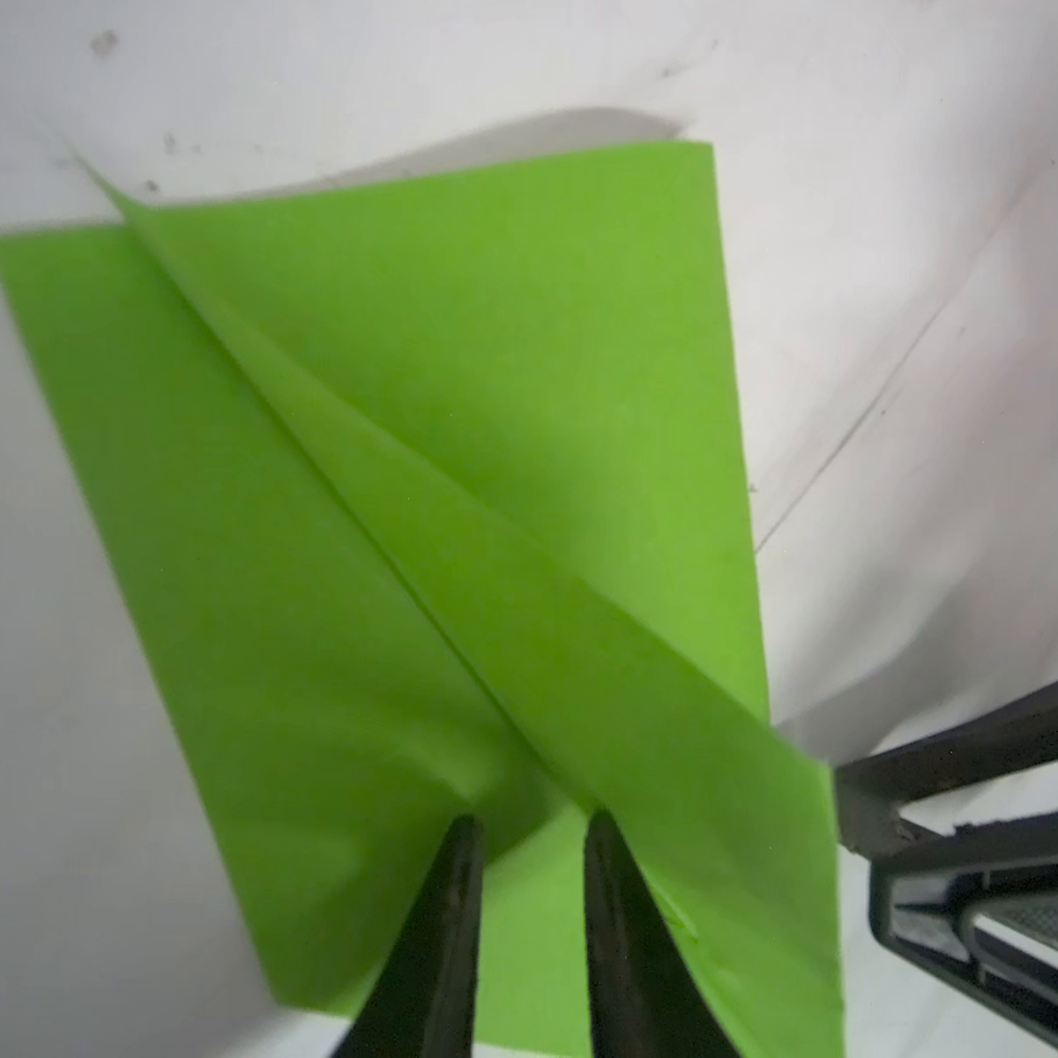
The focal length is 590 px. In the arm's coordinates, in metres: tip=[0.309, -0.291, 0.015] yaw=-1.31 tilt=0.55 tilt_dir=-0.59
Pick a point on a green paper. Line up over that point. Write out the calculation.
Green paper: pixel (392, 398)
Spot straight below the gripper: (514, 836)
Error right in the picture ≈ -0.018 m
Error up in the picture ≈ 0.067 m
Picture right, in the arm's axes = (cos(yaw), sin(yaw)) = (cos(-1.31), sin(-1.31)) = (0.258, -0.966)
Picture up, in the arm's axes = (-sin(yaw), cos(yaw)) = (0.966, 0.258)
Move = error right · picture right + error up · picture up = -0.018 · (0.258, -0.966) + 0.067 · (0.966, 0.258) = (0.060, 0.035) m
Goal = tip + move = (0.309, -0.291) + (0.060, 0.035) = (0.369, -0.256) m
Distance to move = √(0.060² + 0.035²) = 0.069 m
Already lined up (within 0.02 m)? 0.069 ≥ 0.02, so no
